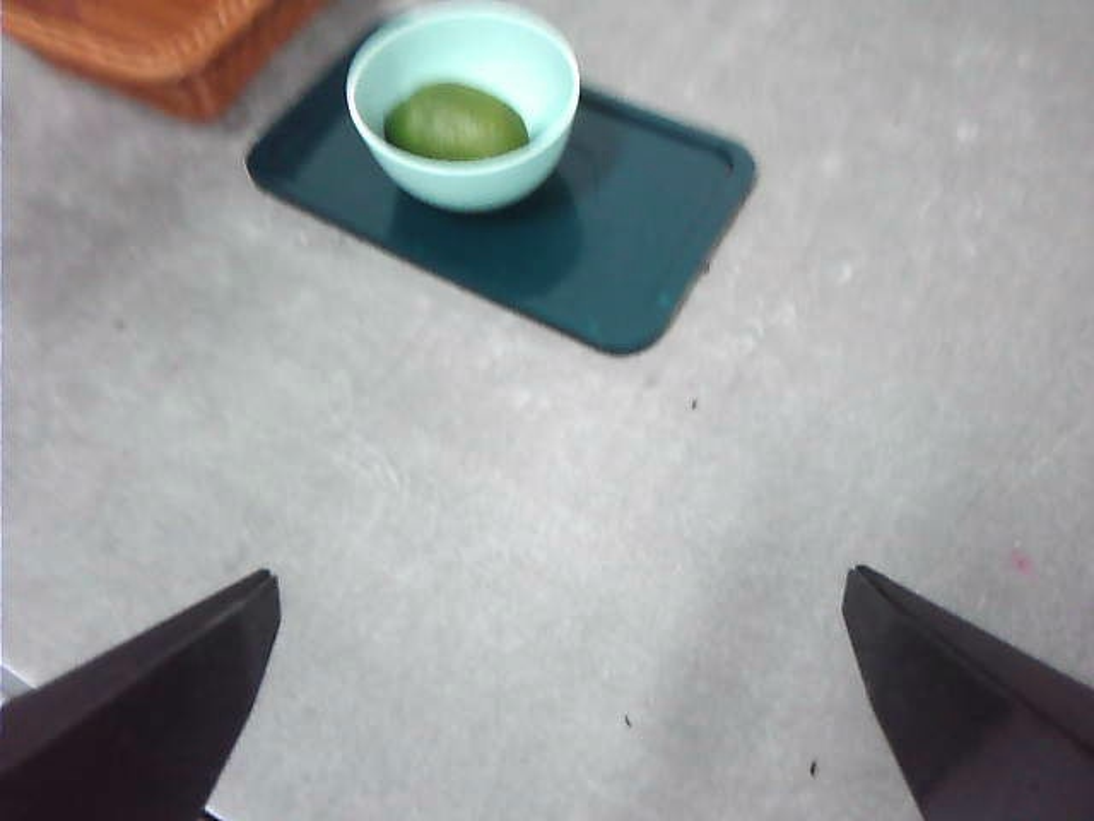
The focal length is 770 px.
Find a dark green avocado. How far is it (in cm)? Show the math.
Location: (455, 124)
Opposite edges: (385, 121), (523, 121)
Apparent size = 523 - 385 = 138 px
True size ≈ 7.4 cm
Distance = focal length · true size / apparent size = 770 · 7.4 / 138 = 41.3 cm
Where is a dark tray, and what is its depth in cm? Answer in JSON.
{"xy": [631, 238], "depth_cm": 42.8}
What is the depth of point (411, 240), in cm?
42.7
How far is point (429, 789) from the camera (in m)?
0.30
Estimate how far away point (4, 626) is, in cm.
33.1
